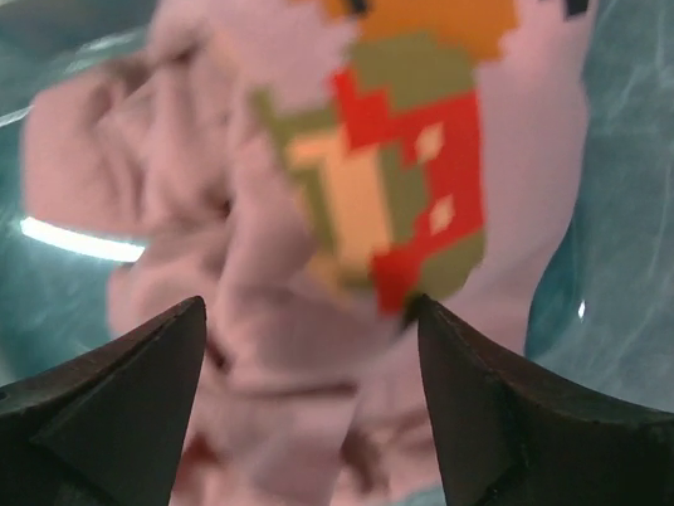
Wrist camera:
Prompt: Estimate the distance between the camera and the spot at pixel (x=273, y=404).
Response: 175 millimetres

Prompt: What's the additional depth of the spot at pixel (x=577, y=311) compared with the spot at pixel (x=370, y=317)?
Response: 106 millimetres

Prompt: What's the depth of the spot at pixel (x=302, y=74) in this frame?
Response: 117 millimetres

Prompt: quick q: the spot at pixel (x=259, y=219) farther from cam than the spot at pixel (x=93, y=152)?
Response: no

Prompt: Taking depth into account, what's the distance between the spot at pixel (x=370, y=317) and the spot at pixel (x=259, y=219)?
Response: 47 millimetres

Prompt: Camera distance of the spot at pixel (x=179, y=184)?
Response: 176 millimetres

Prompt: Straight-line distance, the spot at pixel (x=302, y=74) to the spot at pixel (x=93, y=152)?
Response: 121 millimetres

